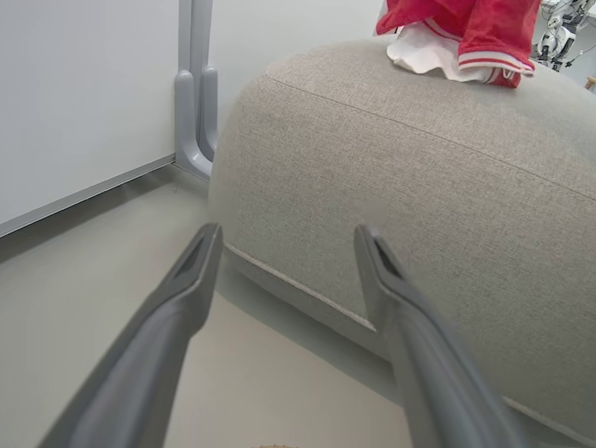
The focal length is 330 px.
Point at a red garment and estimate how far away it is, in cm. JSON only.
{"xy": [481, 14], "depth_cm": 31.6}
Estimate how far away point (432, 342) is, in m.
0.065
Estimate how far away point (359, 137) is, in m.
0.301
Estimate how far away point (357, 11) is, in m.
1.075
